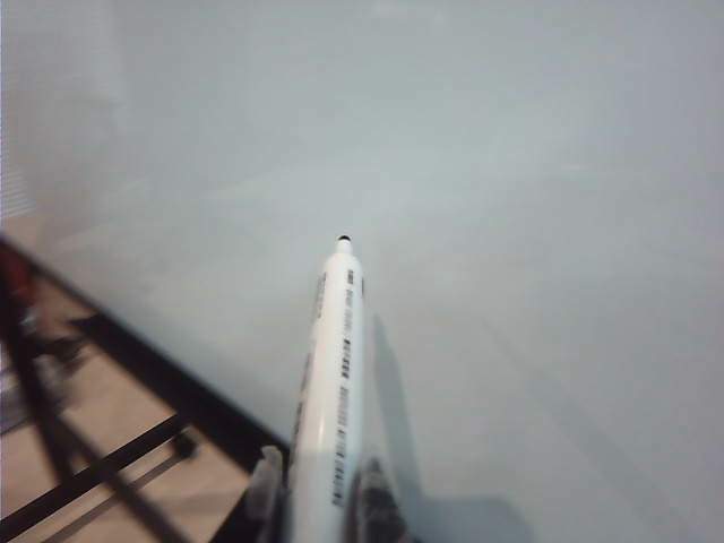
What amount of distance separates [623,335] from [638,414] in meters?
0.034

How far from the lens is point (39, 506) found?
1181 mm

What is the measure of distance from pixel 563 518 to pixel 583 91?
7.95 inches

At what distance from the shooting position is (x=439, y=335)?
0.290m

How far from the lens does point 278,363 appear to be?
15.71 inches

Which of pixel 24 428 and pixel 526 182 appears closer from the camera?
pixel 526 182

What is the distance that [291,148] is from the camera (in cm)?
33.6

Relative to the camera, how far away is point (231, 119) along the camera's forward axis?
0.366 metres

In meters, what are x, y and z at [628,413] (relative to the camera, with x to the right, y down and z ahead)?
(0.111, 0.061, 0.221)

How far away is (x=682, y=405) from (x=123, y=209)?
49.0 cm

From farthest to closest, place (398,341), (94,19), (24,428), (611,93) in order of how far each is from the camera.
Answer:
(24,428) → (94,19) → (398,341) → (611,93)

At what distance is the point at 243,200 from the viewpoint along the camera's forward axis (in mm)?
379

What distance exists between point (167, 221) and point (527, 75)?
33.9cm

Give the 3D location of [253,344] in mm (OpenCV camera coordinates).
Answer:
(-92, 60, 414)

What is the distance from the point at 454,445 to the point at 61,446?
120.9 centimetres

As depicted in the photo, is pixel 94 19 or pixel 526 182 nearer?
pixel 526 182

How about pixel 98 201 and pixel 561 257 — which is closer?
pixel 561 257

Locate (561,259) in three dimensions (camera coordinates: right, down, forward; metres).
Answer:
(0.086, -0.005, 0.230)

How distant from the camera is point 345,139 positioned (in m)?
0.306

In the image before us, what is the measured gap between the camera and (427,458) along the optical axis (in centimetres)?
32.1

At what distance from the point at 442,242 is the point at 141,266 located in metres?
0.355

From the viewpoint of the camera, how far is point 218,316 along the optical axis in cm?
43.6

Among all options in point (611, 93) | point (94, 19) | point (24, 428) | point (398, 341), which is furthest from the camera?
point (24, 428)
